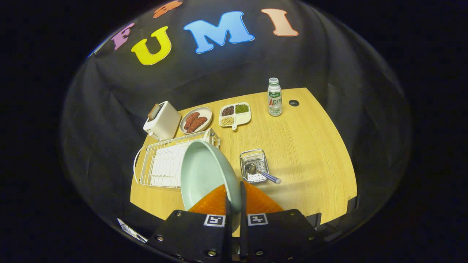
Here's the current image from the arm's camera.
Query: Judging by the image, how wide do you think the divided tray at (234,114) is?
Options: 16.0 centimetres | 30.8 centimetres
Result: 16.0 centimetres
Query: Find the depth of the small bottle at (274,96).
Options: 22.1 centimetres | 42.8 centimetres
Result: 42.8 centimetres
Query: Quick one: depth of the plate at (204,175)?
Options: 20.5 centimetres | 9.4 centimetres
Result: 20.5 centimetres
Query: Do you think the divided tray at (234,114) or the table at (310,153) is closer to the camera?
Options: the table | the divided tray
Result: the table
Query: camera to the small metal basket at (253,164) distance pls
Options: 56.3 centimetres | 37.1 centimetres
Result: 37.1 centimetres
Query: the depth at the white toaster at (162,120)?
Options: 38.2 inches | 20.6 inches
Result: 20.6 inches
